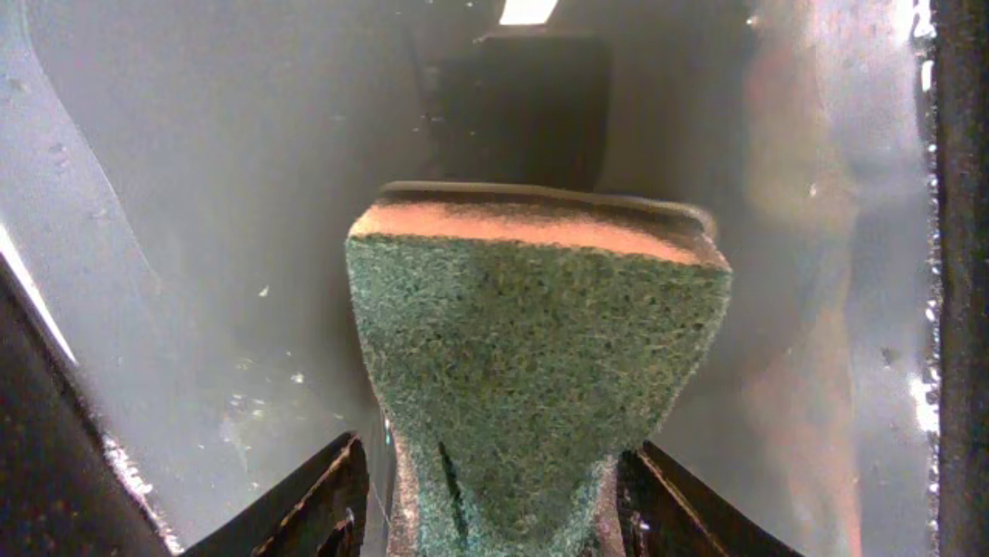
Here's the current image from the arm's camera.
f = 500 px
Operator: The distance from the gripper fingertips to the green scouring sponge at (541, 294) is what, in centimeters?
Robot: About 3.9cm straight-line.
